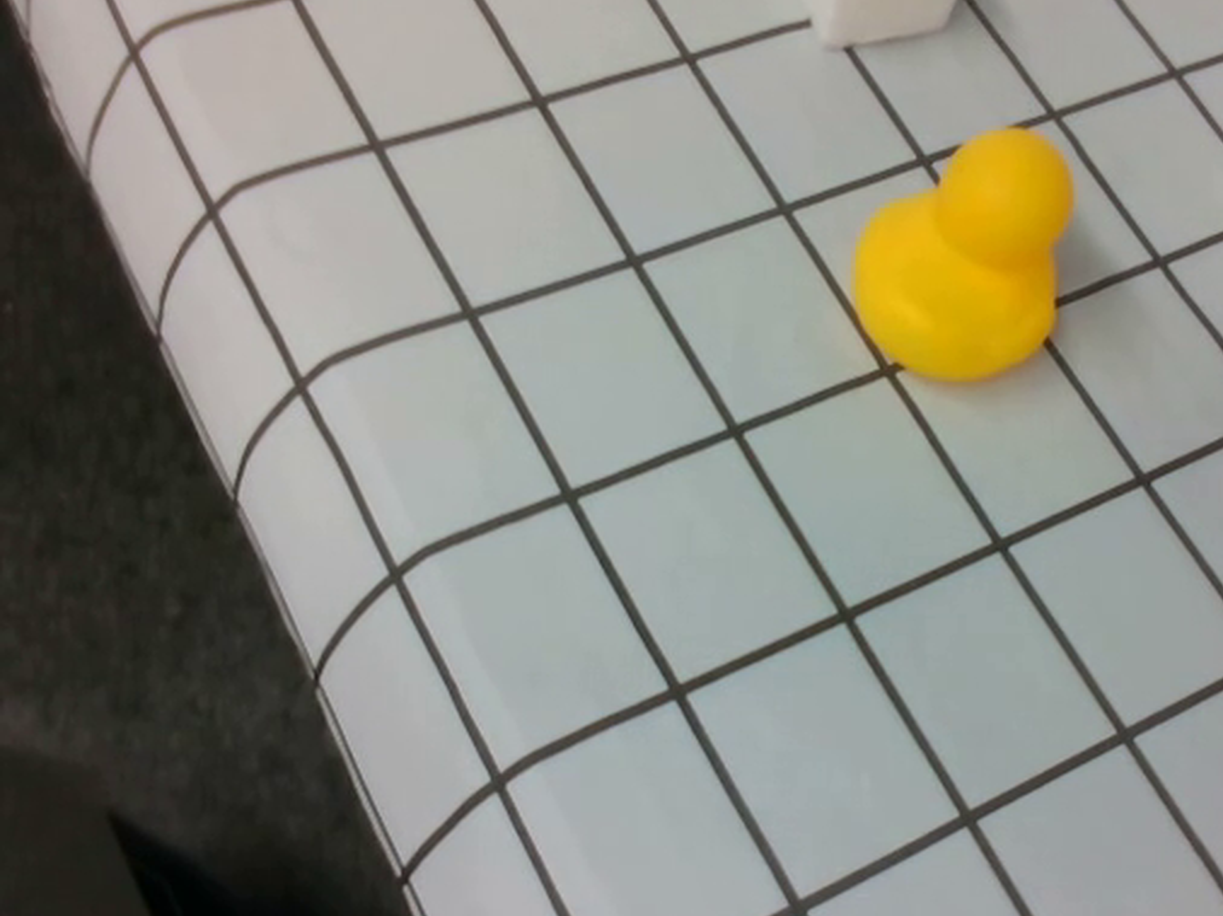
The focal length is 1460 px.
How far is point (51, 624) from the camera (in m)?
1.172
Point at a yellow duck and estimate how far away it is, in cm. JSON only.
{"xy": [953, 264], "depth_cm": 38.1}
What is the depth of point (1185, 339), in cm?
42.8
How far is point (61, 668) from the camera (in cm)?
116.0
